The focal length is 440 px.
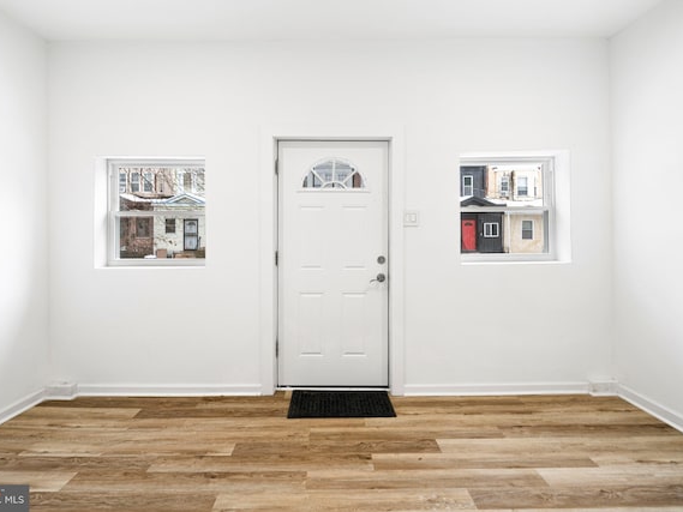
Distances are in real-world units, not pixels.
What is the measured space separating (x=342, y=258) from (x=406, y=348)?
0.87 meters

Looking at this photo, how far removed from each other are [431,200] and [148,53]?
2.48 meters

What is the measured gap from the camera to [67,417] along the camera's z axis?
3.00m

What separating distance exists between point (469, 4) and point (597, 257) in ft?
6.93

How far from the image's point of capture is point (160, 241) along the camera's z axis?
3649 millimetres

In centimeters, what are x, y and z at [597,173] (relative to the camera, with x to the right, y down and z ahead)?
(199, -65, 352)

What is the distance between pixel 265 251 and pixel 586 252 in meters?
2.51

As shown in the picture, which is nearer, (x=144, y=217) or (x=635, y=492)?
(x=635, y=492)

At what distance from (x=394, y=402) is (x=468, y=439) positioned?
73 cm

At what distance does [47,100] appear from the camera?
339cm

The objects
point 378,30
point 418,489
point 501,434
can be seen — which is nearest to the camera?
point 418,489

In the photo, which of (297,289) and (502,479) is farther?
(297,289)

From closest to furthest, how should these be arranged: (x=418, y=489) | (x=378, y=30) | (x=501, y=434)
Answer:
(x=418, y=489)
(x=501, y=434)
(x=378, y=30)

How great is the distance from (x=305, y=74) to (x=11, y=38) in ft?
6.77

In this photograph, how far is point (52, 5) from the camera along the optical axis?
2.90m

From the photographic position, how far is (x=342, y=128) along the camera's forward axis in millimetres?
3449

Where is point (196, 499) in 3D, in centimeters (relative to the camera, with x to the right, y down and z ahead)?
(-68, 114, 205)

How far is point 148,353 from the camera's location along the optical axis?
3436 mm

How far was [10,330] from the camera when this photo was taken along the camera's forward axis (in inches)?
119

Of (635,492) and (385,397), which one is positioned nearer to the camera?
(635,492)

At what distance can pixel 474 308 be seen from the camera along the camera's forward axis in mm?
3503

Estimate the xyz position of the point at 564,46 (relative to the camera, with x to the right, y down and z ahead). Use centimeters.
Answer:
(173, -163, 349)

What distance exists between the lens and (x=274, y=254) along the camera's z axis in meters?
3.47
